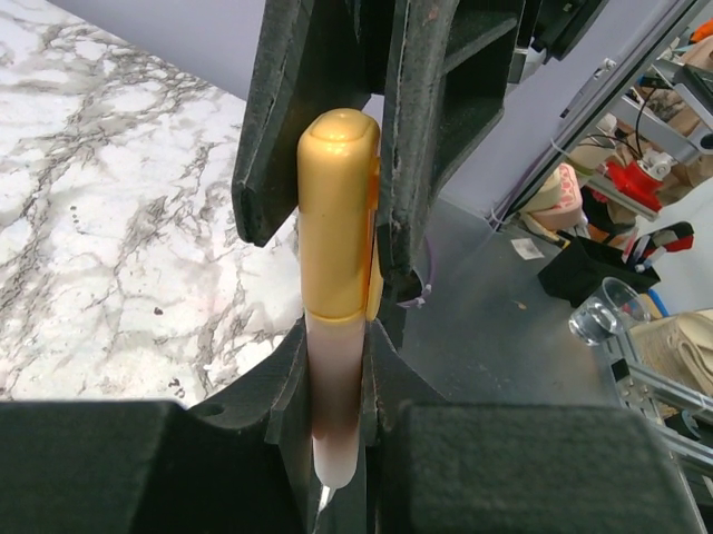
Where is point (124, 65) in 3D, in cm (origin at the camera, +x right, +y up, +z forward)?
(-36.4, 32.1, 66.7)

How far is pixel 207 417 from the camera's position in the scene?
7.0cm

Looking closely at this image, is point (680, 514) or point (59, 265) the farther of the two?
point (59, 265)

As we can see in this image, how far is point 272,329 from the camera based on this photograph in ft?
1.579

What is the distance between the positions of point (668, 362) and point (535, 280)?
646 mm

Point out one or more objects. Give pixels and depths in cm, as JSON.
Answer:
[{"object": "yellow pen cap", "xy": [334, 211], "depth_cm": 8.1}]

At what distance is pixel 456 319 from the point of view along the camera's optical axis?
0.624 metres

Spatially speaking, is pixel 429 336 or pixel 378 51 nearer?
pixel 378 51

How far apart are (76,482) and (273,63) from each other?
2.68 inches

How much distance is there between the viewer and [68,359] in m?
0.371

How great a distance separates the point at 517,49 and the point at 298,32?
0.080m

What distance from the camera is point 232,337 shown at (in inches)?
17.86

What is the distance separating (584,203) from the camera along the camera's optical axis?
4.772 feet

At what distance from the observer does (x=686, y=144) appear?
0.676m

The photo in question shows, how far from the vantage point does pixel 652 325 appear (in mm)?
1305

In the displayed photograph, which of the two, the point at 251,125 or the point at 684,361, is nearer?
the point at 251,125

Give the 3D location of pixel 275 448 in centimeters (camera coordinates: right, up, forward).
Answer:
(-1.3, -2.7, 6.7)

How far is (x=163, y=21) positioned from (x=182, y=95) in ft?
0.453
